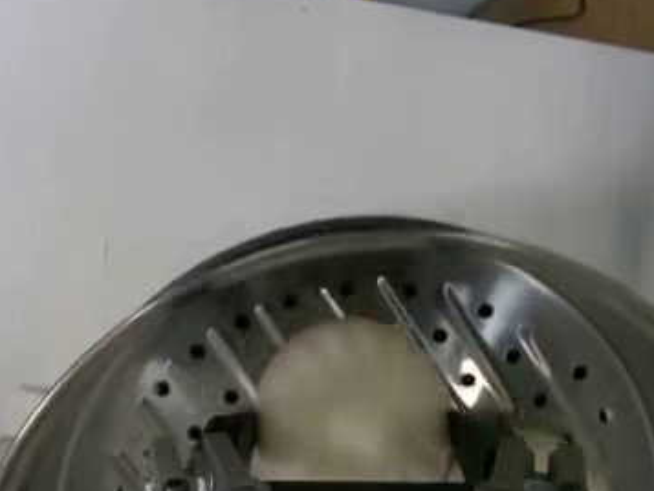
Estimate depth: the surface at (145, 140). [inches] About 15.5 in from the camera.
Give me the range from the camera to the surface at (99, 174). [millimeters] Around 393 mm.
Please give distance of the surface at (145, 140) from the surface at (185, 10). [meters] They're about 0.086 m apart.
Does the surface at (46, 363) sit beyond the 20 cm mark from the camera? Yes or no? yes
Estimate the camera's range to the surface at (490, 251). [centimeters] The depth is 20.3 cm.
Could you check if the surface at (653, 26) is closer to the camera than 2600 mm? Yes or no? yes
